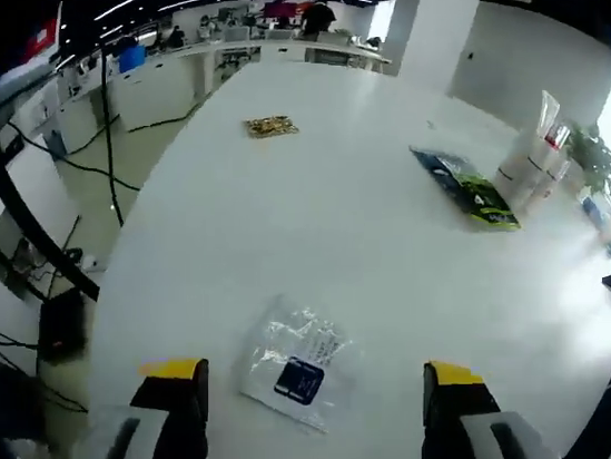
How far does the camera sit from the dark label near (294, 363) (centimetres)? No need to be exact. Write numbers in words.
=> twelve centimetres
How far does the camera sit from the small gold-brown packet near (272, 127) (centimetres)? No need to be exact. Write numbers in words.
=> thirty centimetres
How far does the camera sit from the dark green pouch near (470, 188) (centimetres)? No need to be exact. Write numbers in words.
=> twenty-four centimetres
How far does the camera sit from the white desk near (288, 222) (centimetres)? No need to be exact. Write numbers in words.
=> nineteen centimetres
How far does the camera sit from the surface at (222, 439) (centimetres)? No need to be exact. Write numbers in words.
=> eight centimetres
How far does the camera sit from the surface at (338, 371) (centimetres)? No need to be exact. Write numbers in words.
=> eleven centimetres
How much distance lies between the dark label near (294, 363) and the white desk near (288, 222), point to point (centimetres)? No need to be exact. Write numbers in words.
=> eleven centimetres
What is the depth value of the surface at (139, 114) (centimetres)? No need to be exact. Write numbers in words.
=> one hundred eighty-five centimetres
